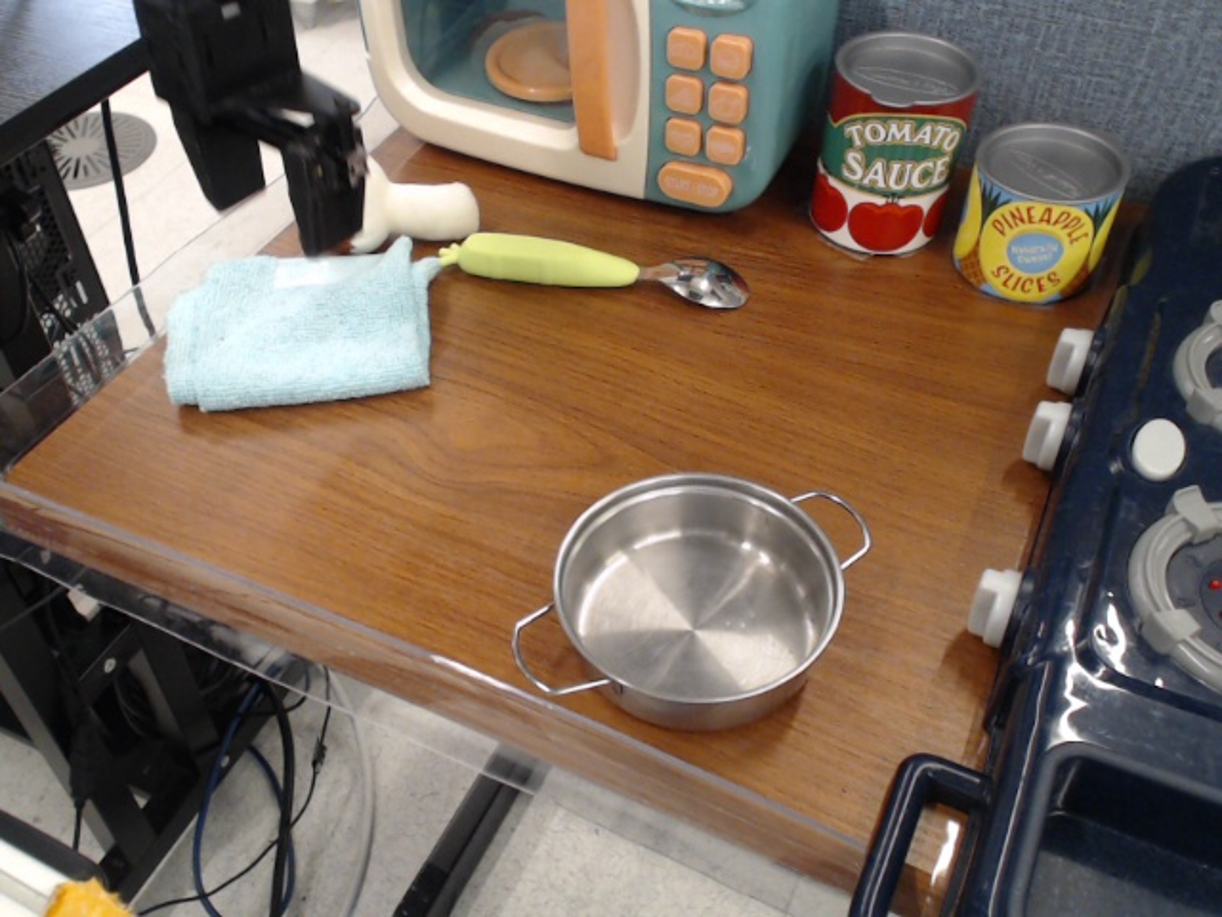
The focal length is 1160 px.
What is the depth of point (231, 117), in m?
0.452
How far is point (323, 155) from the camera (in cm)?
42.6
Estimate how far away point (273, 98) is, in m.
0.417
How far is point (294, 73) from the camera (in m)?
0.433
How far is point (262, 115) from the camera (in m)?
0.446
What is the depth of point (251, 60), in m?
0.415
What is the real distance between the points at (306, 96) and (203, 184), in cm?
8.1
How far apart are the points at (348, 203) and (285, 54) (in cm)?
6.0
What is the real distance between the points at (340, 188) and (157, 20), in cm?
8.7
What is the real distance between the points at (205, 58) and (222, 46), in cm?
0.8
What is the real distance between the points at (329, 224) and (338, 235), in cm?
0.8
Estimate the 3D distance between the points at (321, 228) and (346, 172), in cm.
2.8
